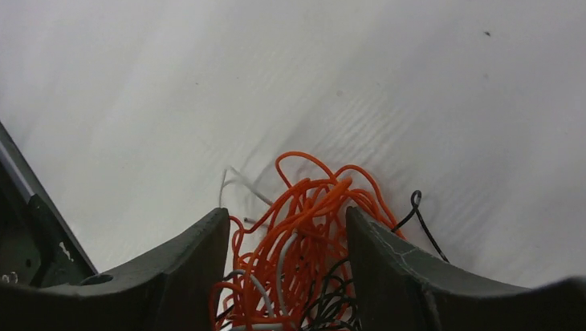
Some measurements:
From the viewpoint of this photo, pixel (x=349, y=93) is 16.0 cm away.
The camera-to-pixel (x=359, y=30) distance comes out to 16.0 cm.
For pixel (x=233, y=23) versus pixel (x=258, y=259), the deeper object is pixel (x=233, y=23).
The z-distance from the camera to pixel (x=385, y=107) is 15.3 cm.
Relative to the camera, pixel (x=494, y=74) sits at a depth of 13.7 cm.
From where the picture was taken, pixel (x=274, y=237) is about 14.9 cm away.
